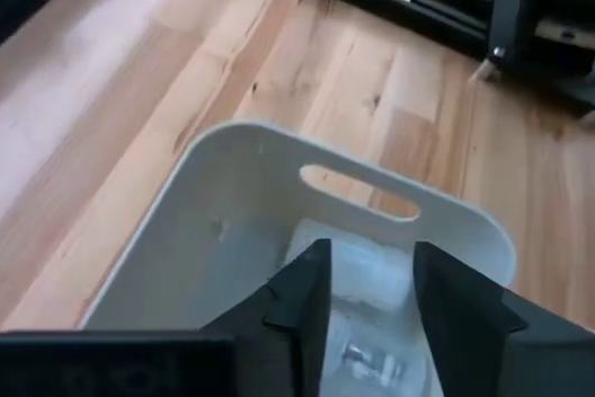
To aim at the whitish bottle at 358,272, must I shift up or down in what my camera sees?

down

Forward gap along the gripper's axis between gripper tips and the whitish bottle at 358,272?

roughly 0.067 metres

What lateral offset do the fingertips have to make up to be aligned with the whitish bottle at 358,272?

0.003 metres left

